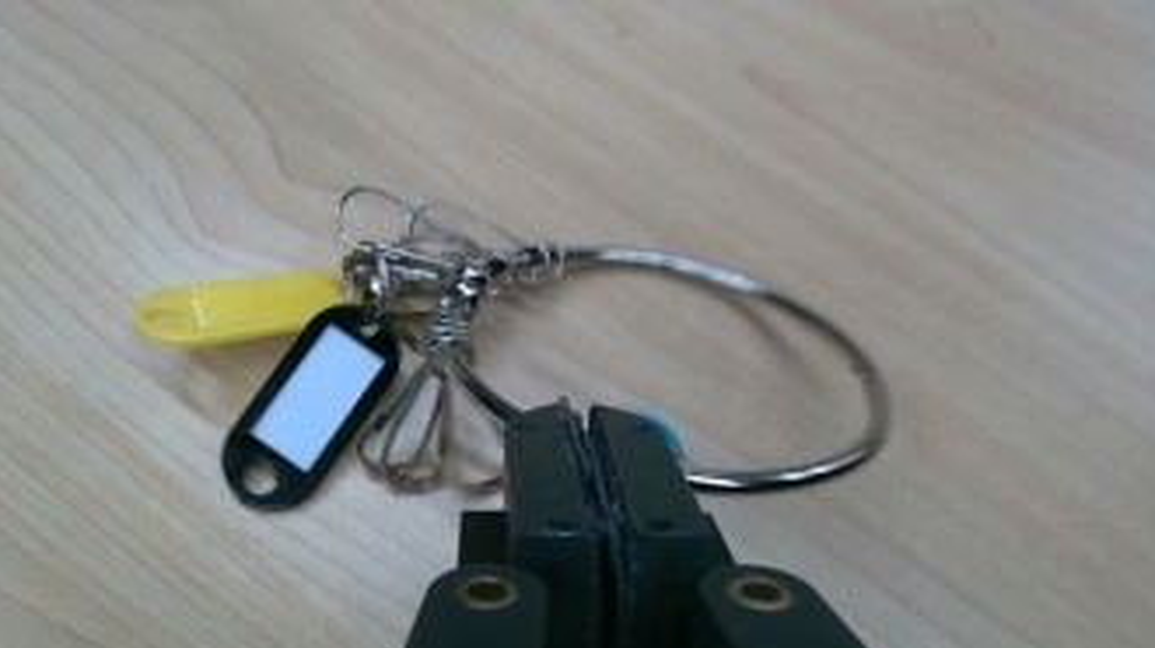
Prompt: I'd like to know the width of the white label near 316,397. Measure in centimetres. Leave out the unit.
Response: 1.5

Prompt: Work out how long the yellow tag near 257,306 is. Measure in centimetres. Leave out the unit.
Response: 4.4

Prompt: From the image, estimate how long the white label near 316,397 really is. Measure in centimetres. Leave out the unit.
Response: 2.8

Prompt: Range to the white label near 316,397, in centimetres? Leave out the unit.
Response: 16.2

